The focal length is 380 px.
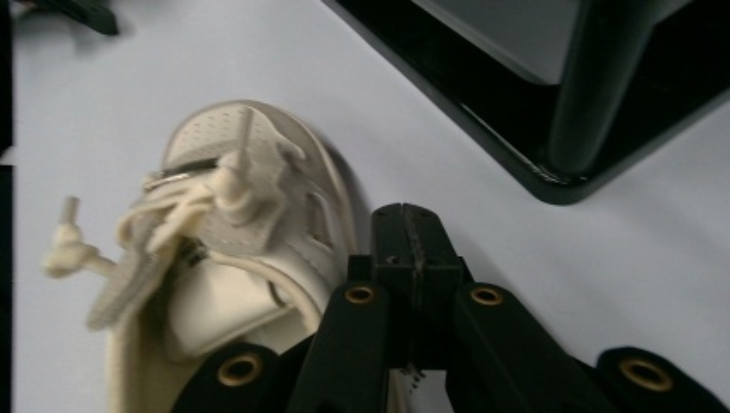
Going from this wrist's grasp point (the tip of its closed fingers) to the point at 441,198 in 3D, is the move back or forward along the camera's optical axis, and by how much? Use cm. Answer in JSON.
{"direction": "forward", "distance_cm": 3.7}

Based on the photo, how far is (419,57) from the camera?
0.572 ft

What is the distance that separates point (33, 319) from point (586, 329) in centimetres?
23.3

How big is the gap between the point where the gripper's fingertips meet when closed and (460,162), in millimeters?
59

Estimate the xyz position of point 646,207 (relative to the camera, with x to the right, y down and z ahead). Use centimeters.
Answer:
(9.7, 0.0, 12.8)

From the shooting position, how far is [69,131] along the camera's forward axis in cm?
24.3

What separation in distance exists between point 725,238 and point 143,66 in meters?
0.323

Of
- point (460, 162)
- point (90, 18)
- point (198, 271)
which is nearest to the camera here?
point (198, 271)

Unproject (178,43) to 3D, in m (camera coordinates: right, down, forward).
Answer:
(-0.132, -0.115, 0.264)

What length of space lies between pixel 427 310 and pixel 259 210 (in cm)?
4.8

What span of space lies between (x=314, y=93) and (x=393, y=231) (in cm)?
13.2

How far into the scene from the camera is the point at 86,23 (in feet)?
0.923

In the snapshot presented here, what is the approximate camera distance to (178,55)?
0.256 m

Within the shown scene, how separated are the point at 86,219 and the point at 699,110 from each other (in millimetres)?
277

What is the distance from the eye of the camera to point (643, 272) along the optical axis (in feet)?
0.389

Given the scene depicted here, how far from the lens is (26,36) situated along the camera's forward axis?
334 mm

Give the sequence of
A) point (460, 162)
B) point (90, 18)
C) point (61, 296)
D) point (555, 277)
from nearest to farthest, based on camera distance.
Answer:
point (555, 277) → point (460, 162) → point (61, 296) → point (90, 18)

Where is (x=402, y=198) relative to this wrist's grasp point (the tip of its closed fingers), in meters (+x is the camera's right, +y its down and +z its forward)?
(0.007, -0.010, 0.042)

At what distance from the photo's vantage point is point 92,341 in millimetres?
162

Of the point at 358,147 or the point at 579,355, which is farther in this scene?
the point at 358,147

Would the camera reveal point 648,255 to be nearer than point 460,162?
Yes

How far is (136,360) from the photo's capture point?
93mm

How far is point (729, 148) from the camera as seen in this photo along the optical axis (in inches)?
5.09

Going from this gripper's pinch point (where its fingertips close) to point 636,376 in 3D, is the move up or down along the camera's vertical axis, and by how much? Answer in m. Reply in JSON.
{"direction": "down", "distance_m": 0.018}

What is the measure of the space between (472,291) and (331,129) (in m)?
0.130

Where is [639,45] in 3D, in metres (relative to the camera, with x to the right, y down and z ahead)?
(0.062, -0.036, 0.084)

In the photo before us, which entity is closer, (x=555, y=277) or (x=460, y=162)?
(x=555, y=277)
